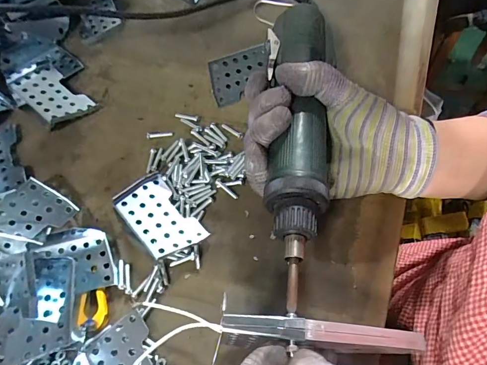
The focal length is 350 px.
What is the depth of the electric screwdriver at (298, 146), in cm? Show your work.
Edges: (302, 2), (290, 316)
Real size parallel to the image plane ≈ 22.5 cm
Size in pixels = √((302 - 290)² + (316 - 2)²) = 314 px
Depth = focal length · real size / size in pixels = 350 · 22.5 / 314 = 25.1 cm
